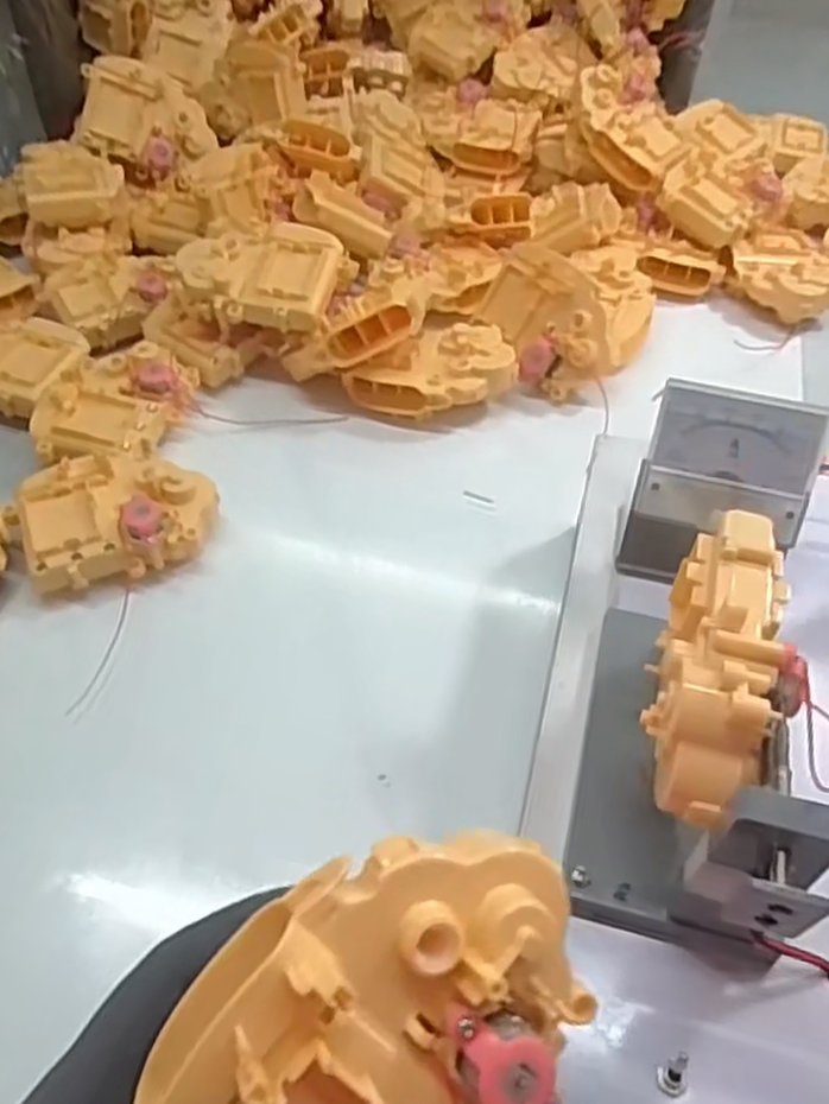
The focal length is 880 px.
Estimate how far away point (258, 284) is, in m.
0.522
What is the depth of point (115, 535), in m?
0.440
